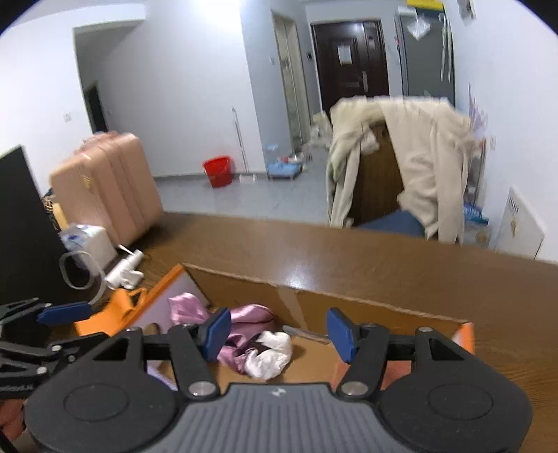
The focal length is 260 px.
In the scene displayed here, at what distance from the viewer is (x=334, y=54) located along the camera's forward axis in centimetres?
328.5

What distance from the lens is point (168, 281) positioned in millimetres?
294

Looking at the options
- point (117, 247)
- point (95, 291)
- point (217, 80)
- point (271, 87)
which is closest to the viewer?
point (95, 291)

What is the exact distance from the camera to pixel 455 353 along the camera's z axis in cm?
6.3

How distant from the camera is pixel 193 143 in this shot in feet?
9.302

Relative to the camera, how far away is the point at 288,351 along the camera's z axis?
0.833 ft

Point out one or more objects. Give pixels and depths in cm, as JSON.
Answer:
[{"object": "crumpled white cloth", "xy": [270, 353], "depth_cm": 24.2}, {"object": "orange pouch", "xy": [115, 307], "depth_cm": 34.0}, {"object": "beige coat", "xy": [412, 160], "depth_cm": 74.4}, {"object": "purple bow", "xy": [241, 320], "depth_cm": 25.3}, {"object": "orange cardboard box", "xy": [464, 334], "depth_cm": 17.9}]

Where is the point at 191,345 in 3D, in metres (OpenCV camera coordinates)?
(-0.029, 0.031, 0.079)

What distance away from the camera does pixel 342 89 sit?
3.627 metres

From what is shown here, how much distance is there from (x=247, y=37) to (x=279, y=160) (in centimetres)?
149.7

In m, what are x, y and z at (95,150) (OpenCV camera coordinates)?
(-0.365, -0.201, 0.386)

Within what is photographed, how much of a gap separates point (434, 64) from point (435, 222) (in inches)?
85.09

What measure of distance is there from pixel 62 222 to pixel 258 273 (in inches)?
20.60

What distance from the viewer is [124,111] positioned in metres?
2.871

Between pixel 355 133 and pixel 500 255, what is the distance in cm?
63.2

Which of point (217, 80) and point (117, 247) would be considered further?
point (217, 80)

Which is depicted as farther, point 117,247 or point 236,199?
point 236,199

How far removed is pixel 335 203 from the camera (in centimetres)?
94.7
